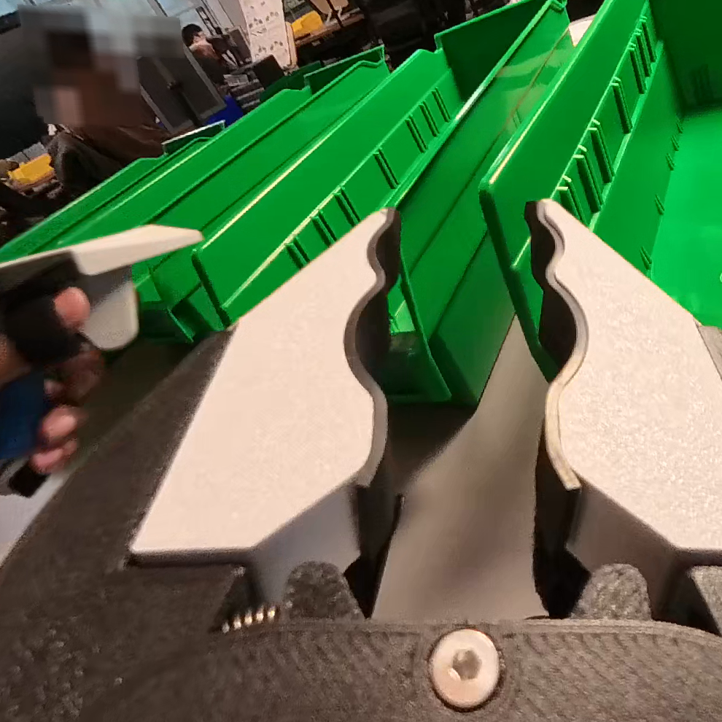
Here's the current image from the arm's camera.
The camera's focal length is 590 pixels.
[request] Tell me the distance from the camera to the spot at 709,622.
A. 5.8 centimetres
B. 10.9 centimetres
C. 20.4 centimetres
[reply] A
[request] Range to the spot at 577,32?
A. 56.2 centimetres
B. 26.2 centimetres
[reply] A
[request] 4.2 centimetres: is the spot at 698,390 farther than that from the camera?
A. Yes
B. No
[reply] A
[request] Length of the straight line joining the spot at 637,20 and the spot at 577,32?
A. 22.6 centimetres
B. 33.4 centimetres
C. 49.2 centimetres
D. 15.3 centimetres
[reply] B
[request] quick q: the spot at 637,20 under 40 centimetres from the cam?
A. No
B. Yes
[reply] B
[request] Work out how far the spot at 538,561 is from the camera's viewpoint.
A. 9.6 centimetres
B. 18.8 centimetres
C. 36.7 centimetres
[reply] B
